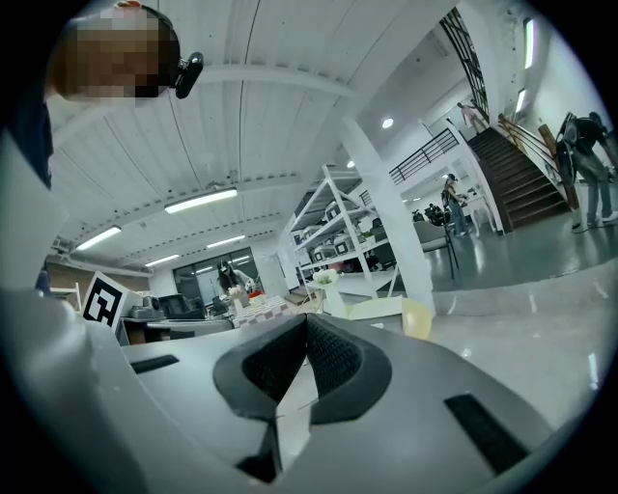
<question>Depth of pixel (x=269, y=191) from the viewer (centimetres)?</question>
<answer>321.6 cm</answer>
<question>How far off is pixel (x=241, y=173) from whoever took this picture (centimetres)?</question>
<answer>225.0 cm</answer>
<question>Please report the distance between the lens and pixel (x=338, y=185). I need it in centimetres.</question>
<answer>172.5 cm</answer>
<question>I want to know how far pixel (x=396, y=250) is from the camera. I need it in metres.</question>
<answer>1.458 m</answer>
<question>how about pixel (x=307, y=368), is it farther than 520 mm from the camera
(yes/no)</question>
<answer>yes</answer>
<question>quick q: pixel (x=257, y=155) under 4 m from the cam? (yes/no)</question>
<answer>yes</answer>
